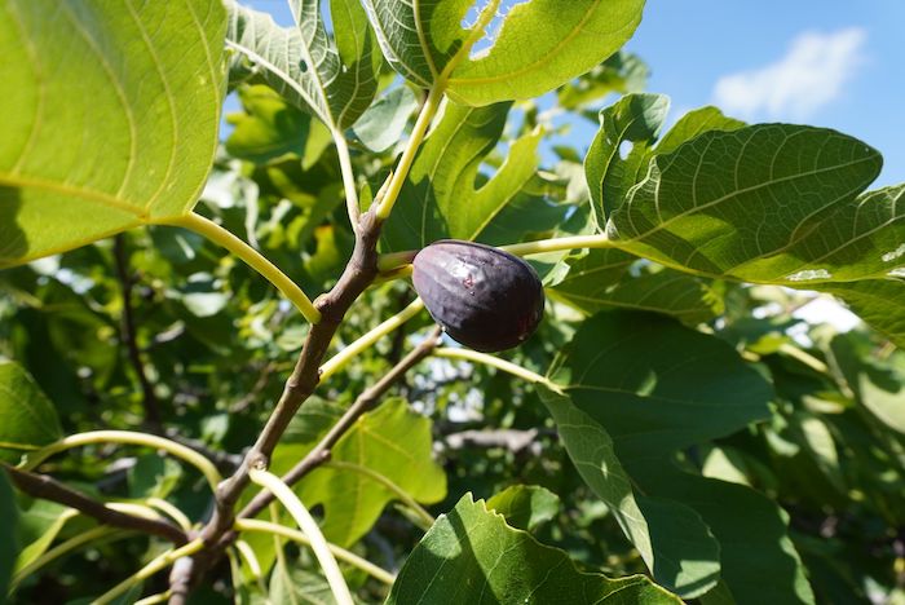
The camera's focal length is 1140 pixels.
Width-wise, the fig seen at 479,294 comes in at 0.034m.
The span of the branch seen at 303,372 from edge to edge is 0.010m.
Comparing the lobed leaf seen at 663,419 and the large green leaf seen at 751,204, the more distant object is the lobed leaf.
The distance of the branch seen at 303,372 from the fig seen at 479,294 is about 0.086m.
